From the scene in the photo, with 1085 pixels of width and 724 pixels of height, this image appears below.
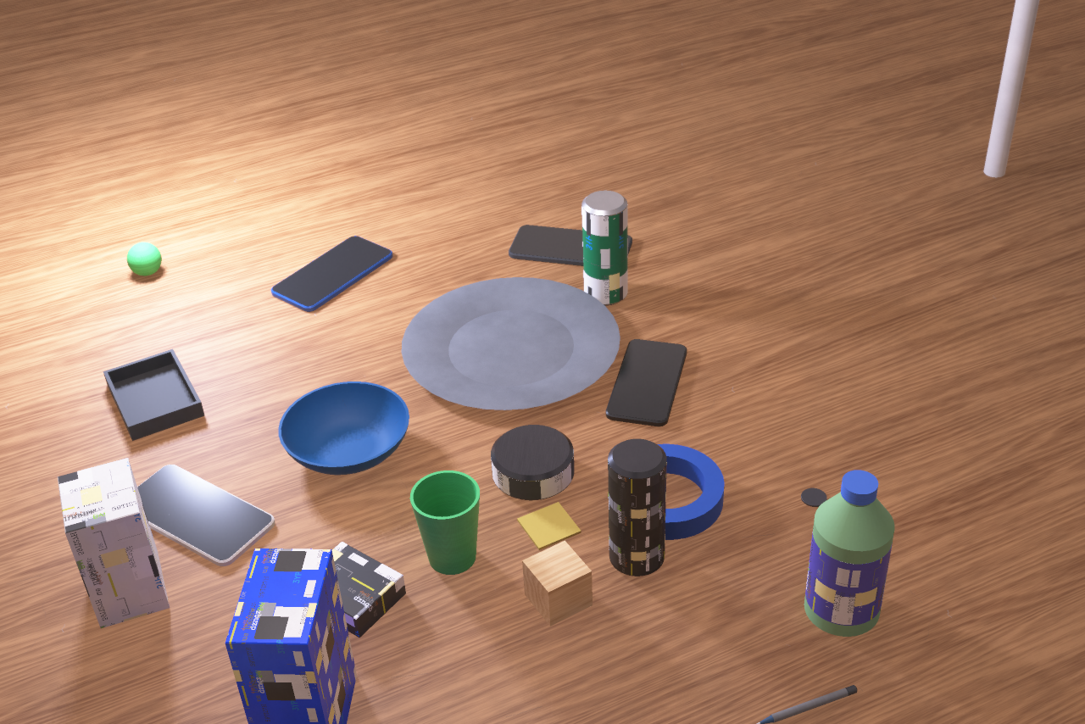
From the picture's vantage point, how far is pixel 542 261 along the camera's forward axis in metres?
1.682

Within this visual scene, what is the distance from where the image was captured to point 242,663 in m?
1.020

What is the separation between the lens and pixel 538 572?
1.204 meters

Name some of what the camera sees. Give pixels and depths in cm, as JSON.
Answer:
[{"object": "ball", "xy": [144, 258], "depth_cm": 166.8}, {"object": "pen", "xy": [809, 704], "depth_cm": 112.5}]

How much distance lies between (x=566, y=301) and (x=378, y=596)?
0.509 meters

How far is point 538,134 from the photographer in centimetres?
194.8

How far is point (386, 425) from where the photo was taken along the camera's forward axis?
1.429m

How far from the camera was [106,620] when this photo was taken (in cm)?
123.0

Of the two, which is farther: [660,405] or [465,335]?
[465,335]

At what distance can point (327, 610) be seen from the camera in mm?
1065

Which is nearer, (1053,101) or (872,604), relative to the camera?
(872,604)

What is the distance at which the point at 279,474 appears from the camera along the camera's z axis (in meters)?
1.391

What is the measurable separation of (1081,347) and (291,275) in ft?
3.102

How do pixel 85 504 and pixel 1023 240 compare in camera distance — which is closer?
pixel 85 504

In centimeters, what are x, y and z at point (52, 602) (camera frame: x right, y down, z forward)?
(-46.6, 22.9, 126.2)

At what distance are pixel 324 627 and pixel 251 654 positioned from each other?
0.065 metres

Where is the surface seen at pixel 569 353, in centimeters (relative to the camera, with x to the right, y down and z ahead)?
(3.1, -1.0, 152.7)

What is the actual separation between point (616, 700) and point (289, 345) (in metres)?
0.638
